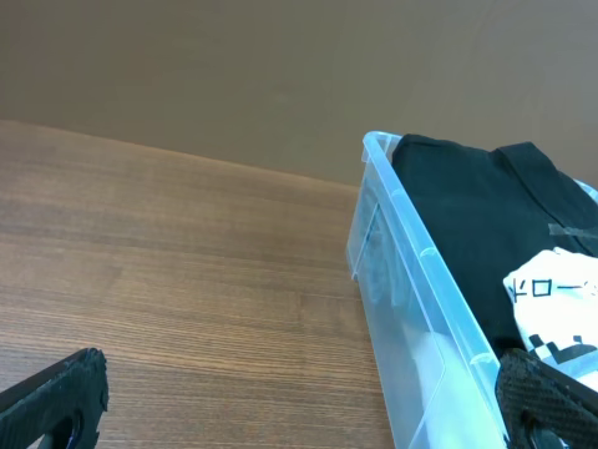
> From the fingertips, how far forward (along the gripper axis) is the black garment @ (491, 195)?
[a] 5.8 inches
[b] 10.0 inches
[b] 10.0 inches
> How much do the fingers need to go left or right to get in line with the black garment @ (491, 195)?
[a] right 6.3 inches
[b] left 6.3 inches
[a] right 6.3 inches
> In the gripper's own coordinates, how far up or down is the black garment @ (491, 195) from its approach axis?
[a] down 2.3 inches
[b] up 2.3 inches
[a] down 2.3 inches
